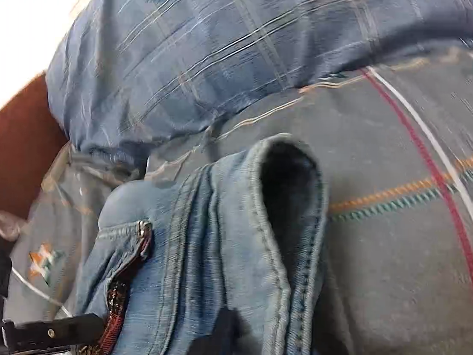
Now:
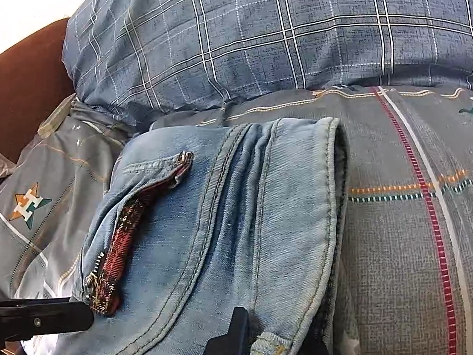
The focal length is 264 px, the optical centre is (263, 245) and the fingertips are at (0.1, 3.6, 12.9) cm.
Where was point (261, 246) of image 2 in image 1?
[227, 294]
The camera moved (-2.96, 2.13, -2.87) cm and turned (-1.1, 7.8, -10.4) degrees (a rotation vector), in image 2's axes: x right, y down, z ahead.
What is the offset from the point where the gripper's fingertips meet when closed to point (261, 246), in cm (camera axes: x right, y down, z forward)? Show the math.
In image 1: (227, 294)
Lens distortion: small
With the camera's turn undone = (227, 294) rotated by (1.1, -7.8, 10.4) degrees = (182, 279)
Disparity in x = 182 − 261 = -79 px
Pixels from centre = 182 − 263 = -81 px
Depth = (focal length × move right − pixels from centre × move ahead) / disparity = (264 × (-2.96) − (-81) × (-2.87)) / (-79) = (-781.44 − 232.47) / (-79) = -1013.91 / (-79) = 12.8 cm
Right of the camera = (x − centre x) × depth / focal length = (261 − 263) × 12.8 / 264 = -0.1 cm
Down from the camera = (y − centre y) × depth / focal length = (246 − 245) × 12.8 / 264 = 0.0 cm
From the fingertips = (right, down, depth) − fingertips = (-0.1, 0.0, 12.8) − (0.1, 3.6, 12.9) = (-0.2, -3.6, -0.1) cm
Would closing now pinch that exact spot? no
